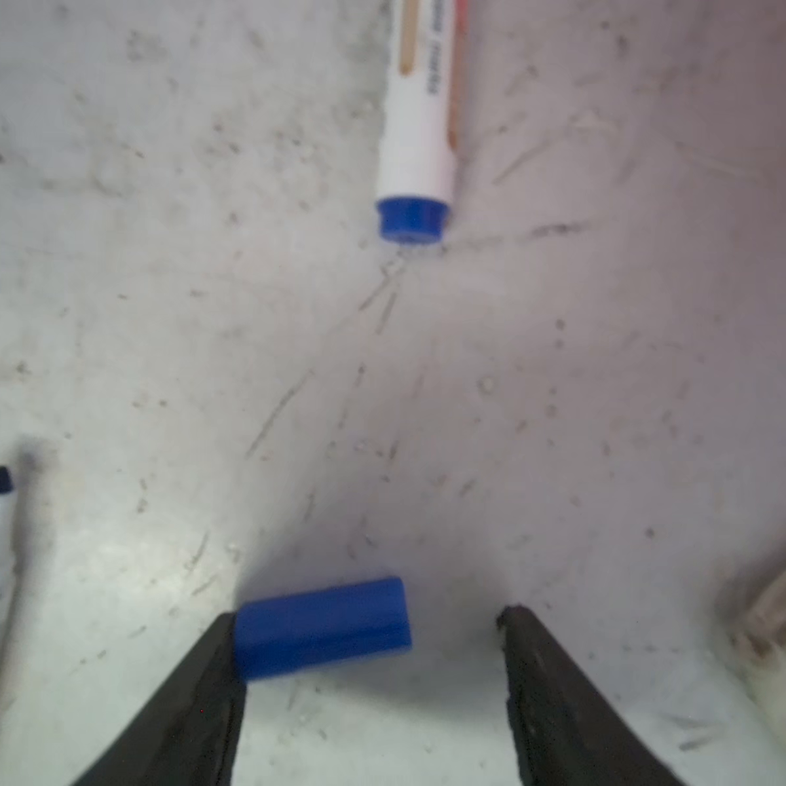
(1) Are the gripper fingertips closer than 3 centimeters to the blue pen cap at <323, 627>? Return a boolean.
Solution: true
